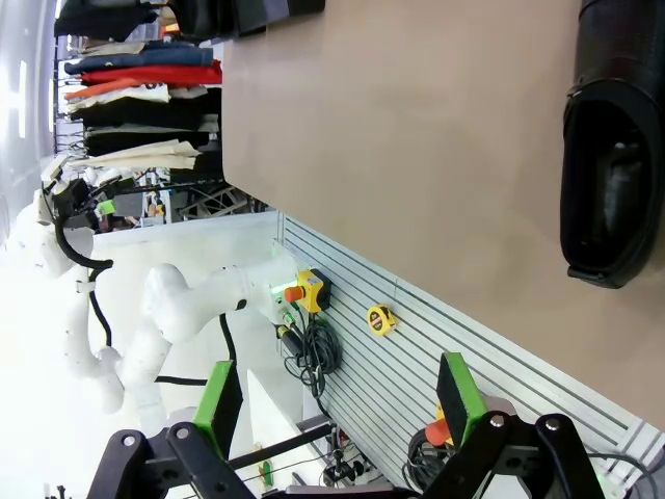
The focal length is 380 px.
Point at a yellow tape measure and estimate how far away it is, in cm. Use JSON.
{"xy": [381, 321], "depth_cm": 73.3}
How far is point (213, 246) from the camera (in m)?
2.04
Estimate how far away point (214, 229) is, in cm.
205.8
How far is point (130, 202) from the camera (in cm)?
372.3
